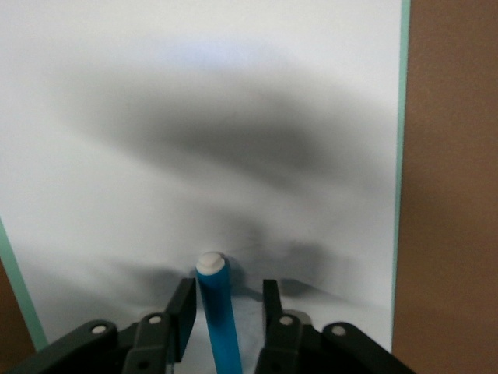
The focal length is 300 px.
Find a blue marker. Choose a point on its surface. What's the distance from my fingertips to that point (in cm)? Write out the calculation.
Where the fingertips would meet: at (231, 298), depth ≈ 16.4 cm
Blue marker: at (213, 274), depth ≈ 15.1 cm
Ahead = object depth − fingertip depth = 15.1 − 16.4 = -1.3 cm
Right of the fingertips ≈ -0.8 cm
Down from the fingertips ≈ -1.6 cm
Total distance = √(ahead² + right² + down²) = √((-1.3)² + (-0.8)² + (-1.6)²) = 2.2 cm
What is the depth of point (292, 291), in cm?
16.9
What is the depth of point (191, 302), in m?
0.149
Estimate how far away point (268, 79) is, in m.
0.137
